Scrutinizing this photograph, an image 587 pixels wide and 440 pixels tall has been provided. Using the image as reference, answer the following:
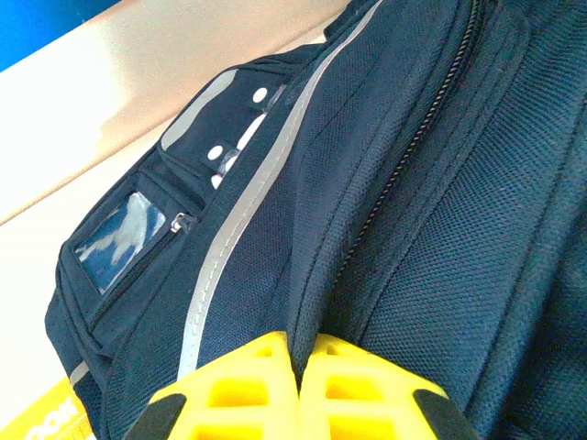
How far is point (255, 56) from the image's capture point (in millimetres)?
472

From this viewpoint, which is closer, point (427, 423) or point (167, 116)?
point (427, 423)

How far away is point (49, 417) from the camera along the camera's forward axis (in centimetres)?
32.3

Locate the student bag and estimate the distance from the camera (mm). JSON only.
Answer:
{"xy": [440, 228], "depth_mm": 86}

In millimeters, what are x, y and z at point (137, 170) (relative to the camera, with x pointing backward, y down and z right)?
(-332, -46, -145)

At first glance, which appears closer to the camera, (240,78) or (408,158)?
(408,158)

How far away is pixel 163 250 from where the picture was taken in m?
0.286

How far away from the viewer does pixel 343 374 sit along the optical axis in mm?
71

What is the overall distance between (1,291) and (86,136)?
19.9 cm

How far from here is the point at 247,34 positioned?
444 mm

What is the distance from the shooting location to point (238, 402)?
7.2 centimetres

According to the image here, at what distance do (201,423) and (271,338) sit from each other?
0.104 feet

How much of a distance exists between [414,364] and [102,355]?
0.864 ft

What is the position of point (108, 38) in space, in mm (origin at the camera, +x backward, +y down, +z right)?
(-369, -187, -191)

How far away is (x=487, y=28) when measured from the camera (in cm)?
9.9

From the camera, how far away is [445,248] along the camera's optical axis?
0.276ft

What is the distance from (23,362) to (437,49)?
1.452ft

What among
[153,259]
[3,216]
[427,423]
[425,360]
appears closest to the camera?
[427,423]
